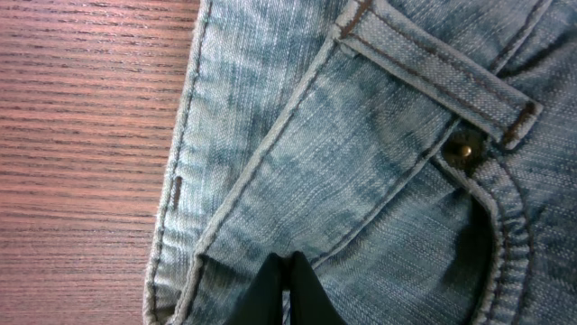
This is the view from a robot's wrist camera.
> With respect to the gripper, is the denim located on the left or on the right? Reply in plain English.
Pretty sure it's right.
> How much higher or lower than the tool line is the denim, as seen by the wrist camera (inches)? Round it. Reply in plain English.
Go 2 inches up.
